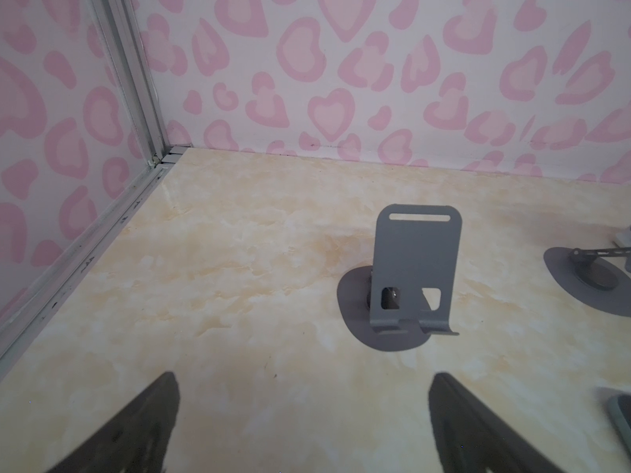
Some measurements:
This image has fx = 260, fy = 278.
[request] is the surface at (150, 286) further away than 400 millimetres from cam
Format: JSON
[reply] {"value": false}
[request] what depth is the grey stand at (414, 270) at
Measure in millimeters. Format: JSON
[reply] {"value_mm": 183}
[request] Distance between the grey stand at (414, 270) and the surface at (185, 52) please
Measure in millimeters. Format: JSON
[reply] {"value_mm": 417}
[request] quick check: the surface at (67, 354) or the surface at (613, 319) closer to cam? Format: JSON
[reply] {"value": "surface at (67, 354)"}
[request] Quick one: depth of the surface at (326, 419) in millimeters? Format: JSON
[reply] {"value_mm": 177}
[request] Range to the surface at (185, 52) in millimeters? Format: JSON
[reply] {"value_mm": 373}
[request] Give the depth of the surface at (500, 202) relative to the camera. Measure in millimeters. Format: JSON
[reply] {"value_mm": 379}
